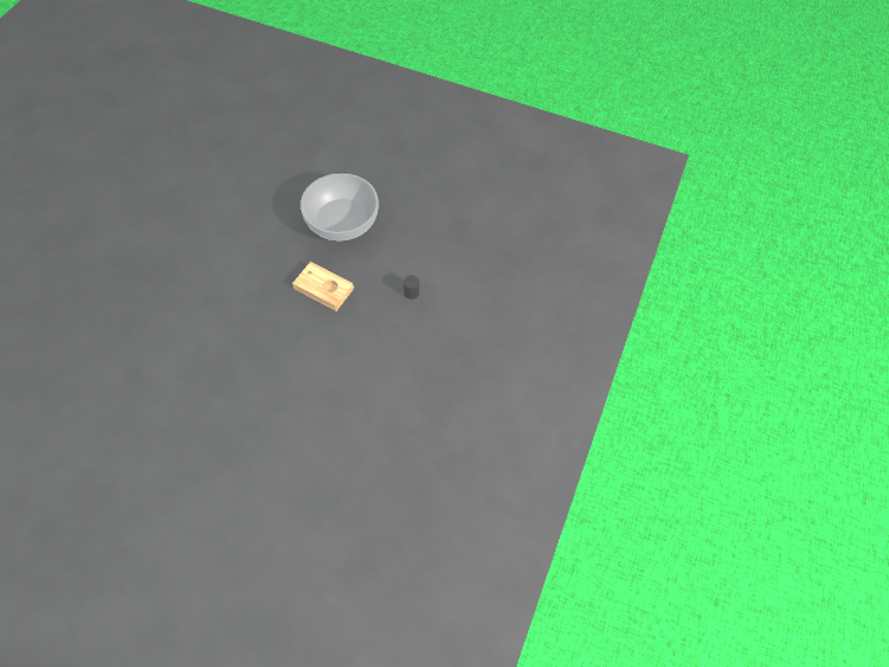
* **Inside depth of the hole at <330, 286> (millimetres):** 9
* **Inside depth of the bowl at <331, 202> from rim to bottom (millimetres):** 34
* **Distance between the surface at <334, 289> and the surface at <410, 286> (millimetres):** 107
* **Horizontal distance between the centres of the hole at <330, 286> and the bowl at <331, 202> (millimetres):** 123
